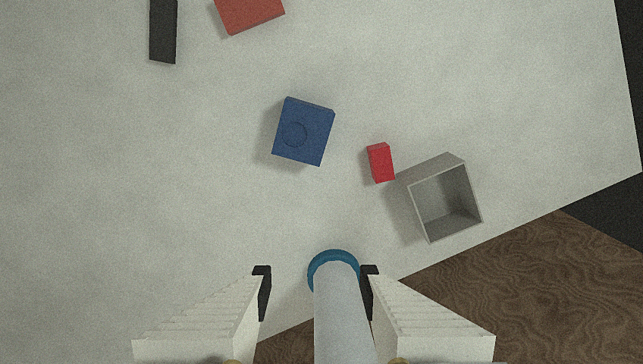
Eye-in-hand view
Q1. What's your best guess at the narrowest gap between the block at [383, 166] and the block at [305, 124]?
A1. 6.4 centimeters

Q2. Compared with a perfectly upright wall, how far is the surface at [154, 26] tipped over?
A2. 90 deg

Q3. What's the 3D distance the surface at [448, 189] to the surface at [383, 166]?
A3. 12.4 centimeters

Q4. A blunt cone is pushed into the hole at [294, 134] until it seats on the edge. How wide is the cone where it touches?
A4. 3.3 centimeters

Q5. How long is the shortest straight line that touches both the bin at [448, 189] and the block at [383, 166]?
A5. 0.8 centimeters

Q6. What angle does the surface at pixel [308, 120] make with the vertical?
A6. 90 deg

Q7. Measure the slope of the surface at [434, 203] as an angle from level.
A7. 0 deg

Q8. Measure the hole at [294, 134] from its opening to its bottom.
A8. 0.4 centimeters

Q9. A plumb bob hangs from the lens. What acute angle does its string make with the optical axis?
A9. 19 deg

